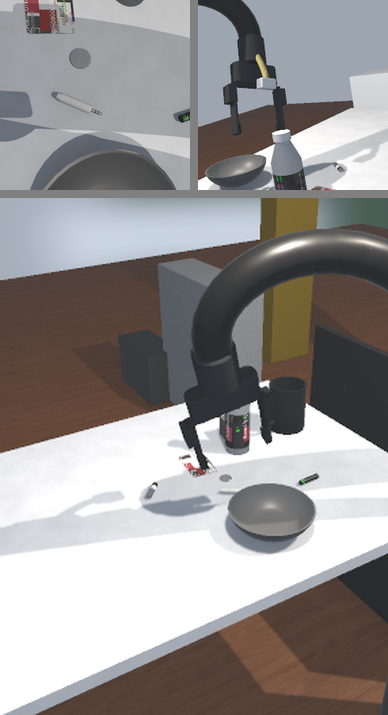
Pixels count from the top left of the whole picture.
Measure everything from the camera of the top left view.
In image space, the end effector points at the coin after moving up.
In the gripper's frame, the plug sits relative to its pointing line, up or down, at 13 millimeters up.
Horizontally, the coin is offset from the gripper to the left.
The left/right displacement of the plug relative to the tool tip is 19 millimeters left.
